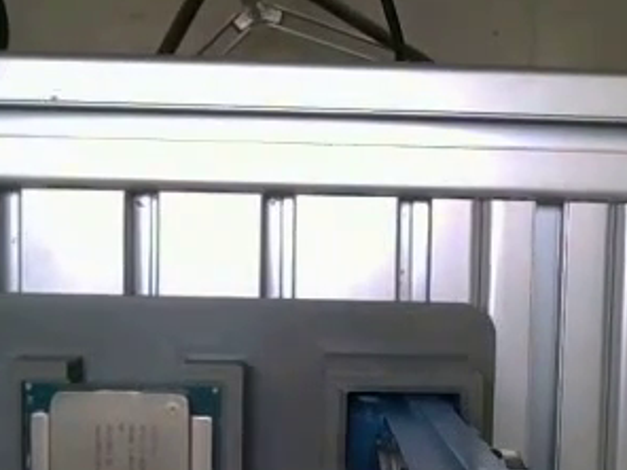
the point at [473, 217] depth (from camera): 24.4 centimetres.
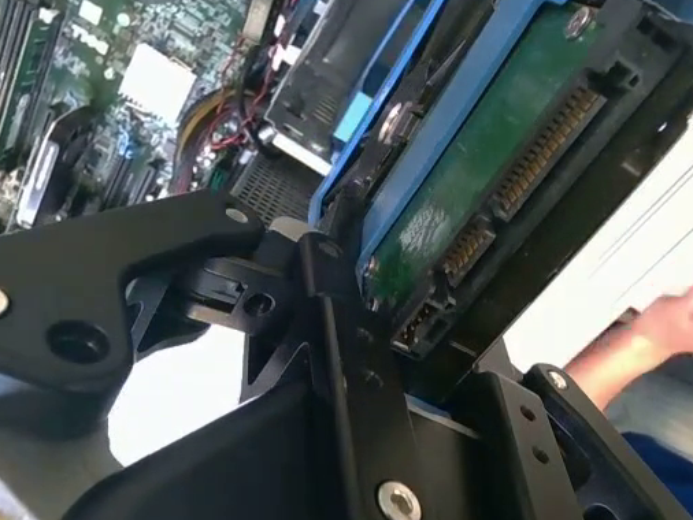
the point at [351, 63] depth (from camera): 30.4 centimetres.
